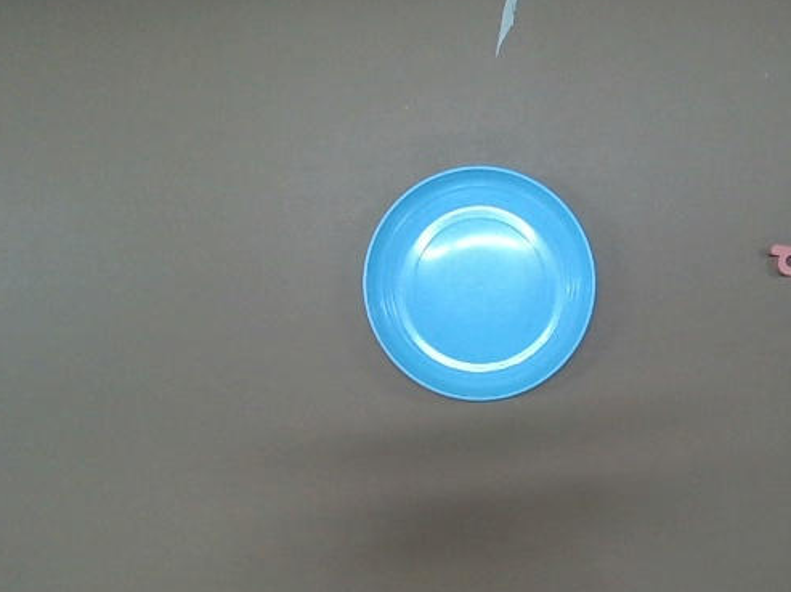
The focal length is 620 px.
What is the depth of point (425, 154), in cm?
53.5
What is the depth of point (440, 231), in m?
0.54
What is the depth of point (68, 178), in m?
0.54
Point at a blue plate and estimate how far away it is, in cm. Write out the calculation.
Pixel: (478, 273)
Opposite edges: (479, 167), (479, 400)
Size in the image = 400 - 167 = 233 px
Actual size ~ 19.7 cm
Distance = focal length * actual size / size in the image = 620 * 19.7 / 233 = 52.4 cm
